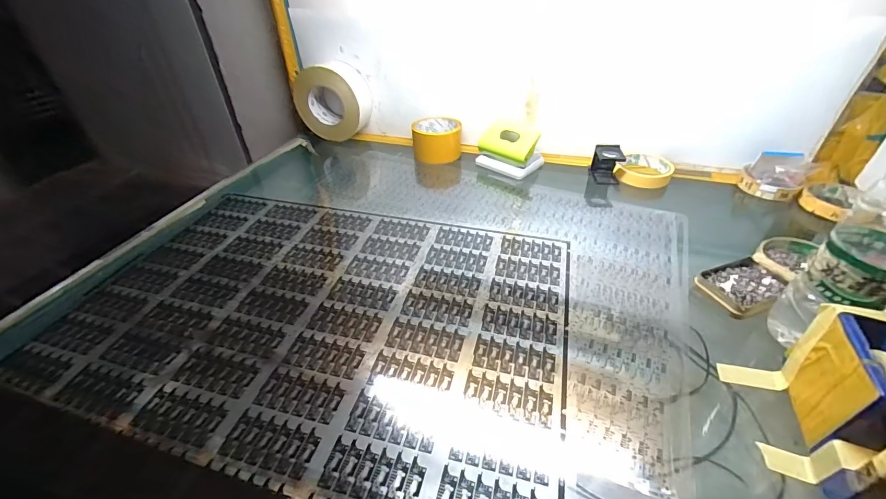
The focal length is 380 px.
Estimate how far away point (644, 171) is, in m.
0.633
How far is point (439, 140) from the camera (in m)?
0.689
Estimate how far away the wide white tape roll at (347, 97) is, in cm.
75.3
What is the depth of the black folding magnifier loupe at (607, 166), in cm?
63.3
